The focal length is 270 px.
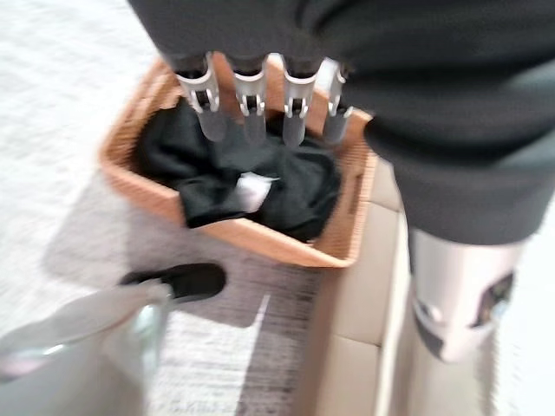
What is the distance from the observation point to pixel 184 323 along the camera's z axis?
539mm

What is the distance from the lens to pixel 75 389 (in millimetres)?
150

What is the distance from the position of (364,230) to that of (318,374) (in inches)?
9.28

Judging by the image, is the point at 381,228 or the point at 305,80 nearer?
the point at 305,80

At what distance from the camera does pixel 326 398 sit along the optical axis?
377mm

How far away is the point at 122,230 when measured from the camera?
53.5cm

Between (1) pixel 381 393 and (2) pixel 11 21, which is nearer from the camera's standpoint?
(1) pixel 381 393

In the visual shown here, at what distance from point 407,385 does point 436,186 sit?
398mm

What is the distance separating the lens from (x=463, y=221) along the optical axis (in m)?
0.07

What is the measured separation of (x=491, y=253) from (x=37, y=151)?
27.61 inches

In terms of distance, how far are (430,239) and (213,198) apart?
0.30 m

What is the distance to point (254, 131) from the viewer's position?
0.560ft

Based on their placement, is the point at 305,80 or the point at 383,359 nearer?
the point at 305,80

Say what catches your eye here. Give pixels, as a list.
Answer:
- basket [260,243]
- black clothes [270,177]

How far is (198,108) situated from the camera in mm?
134

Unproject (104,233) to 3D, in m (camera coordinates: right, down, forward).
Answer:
(-0.348, 0.022, 0.523)

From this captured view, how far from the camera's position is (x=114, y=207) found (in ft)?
1.77

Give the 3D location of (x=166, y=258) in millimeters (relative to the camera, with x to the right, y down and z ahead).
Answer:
(-240, 74, 550)
